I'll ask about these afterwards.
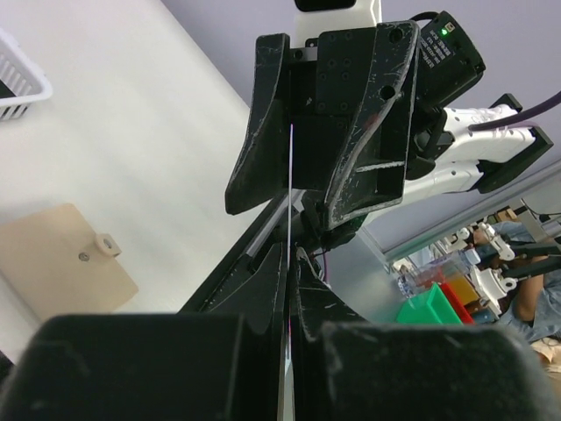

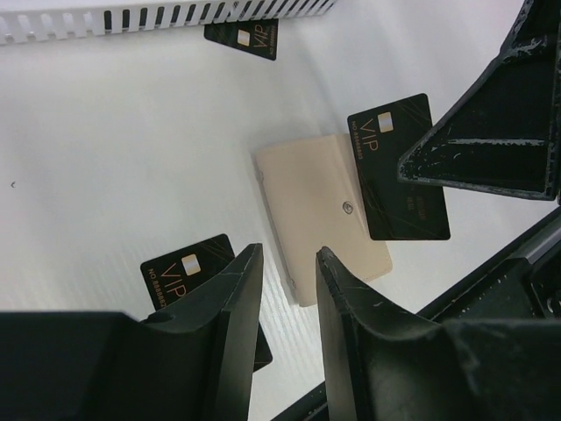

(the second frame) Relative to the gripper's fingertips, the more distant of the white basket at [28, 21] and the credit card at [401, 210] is the white basket.
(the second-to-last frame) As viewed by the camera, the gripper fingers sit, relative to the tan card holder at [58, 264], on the right.
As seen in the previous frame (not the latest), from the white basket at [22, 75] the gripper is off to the right.
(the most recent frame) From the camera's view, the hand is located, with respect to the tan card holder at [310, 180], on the left.
